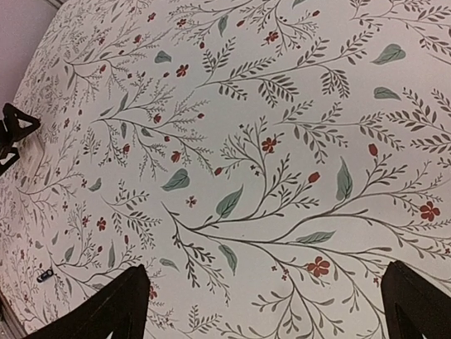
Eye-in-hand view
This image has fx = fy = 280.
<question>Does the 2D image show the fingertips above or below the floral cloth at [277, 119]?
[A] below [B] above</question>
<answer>[A]</answer>
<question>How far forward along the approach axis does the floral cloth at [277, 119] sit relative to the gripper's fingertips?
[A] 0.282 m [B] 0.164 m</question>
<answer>[B]</answer>
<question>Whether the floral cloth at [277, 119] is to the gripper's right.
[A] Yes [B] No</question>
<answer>[A]</answer>
